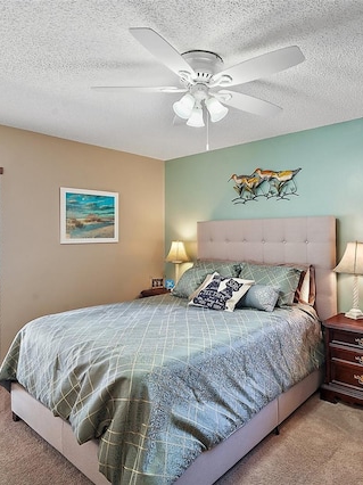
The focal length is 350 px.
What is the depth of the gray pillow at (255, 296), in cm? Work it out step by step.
Opposite edges: (243, 296), (278, 300)
Physical size ~ 31.1 cm
Apparent size = sqrt((278 - 243)**2 + (300 - 296)**2) = 35 px
Distance = focal length * physical size / apparent size = 350 * 31.1 / 35 = 311.0 cm
